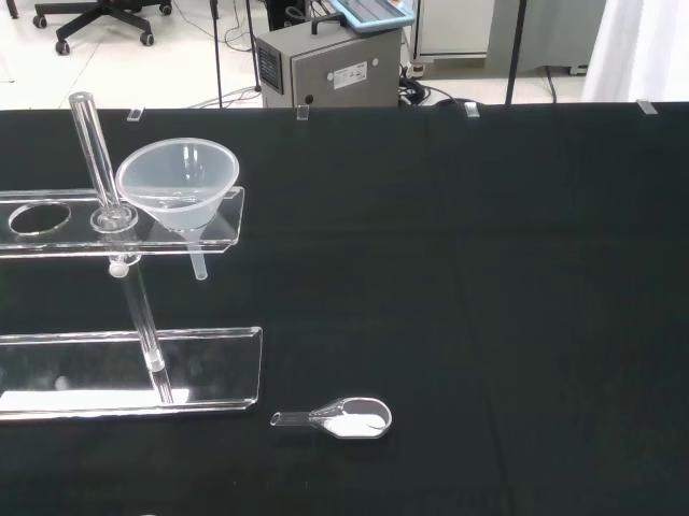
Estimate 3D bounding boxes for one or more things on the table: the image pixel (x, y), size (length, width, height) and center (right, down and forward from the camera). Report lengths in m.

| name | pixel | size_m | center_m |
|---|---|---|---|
| glass weighing scoop | [343, 417] | [0.108, 0.028, 0.018] | [-0.012, 0.146, 0.586] |

